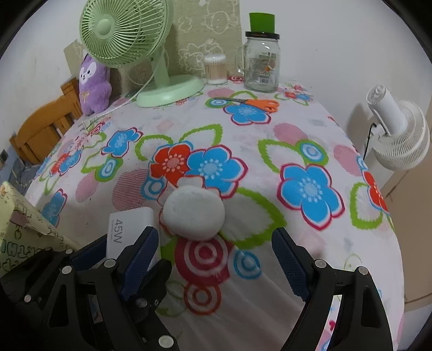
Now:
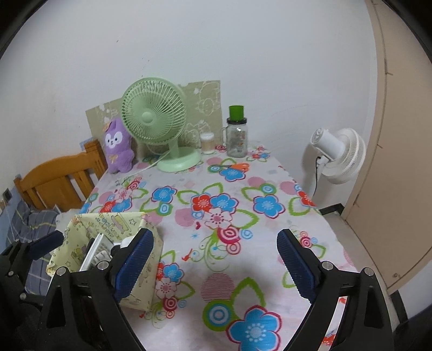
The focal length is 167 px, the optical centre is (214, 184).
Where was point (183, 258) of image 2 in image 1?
hidden
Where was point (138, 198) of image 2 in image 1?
[90, 147]
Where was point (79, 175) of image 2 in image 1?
[61, 121]
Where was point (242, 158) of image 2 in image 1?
[268, 94]
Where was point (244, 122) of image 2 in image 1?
[275, 37]
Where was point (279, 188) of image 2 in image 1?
[333, 156]
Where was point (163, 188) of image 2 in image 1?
[125, 131]
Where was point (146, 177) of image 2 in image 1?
[116, 117]
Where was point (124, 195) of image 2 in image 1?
[79, 144]
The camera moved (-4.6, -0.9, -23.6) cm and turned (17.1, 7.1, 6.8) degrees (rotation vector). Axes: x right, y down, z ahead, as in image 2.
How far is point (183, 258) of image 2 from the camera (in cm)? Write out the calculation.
Match in image 1: hidden, so can't triangulate
Depth ~ 30.0 cm
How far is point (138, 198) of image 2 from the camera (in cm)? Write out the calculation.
Match in image 1: (90, 147)
Lens distortion: too large to triangulate
Depth ~ 46.3 cm
